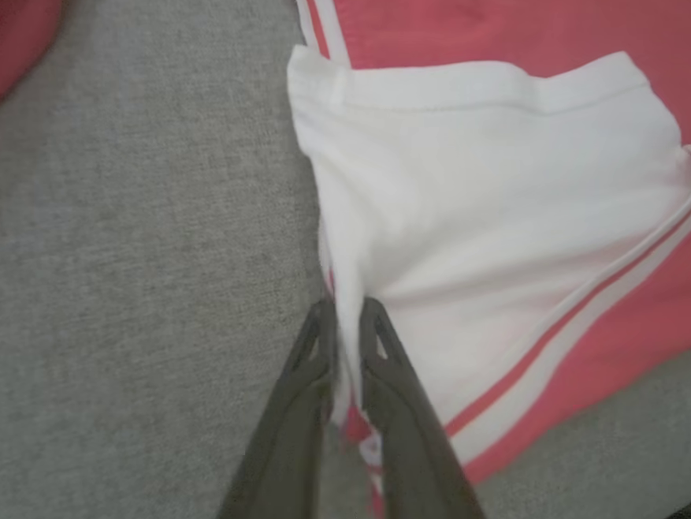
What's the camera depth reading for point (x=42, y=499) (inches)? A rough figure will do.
~4 in.

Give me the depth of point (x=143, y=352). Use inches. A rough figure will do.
~4 in.

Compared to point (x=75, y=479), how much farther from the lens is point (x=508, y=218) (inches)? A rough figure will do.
~2 in.

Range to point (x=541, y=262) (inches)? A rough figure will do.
~5 in.

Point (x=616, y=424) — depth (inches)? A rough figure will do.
~5 in.

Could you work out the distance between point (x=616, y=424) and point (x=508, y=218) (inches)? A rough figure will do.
~3 in.

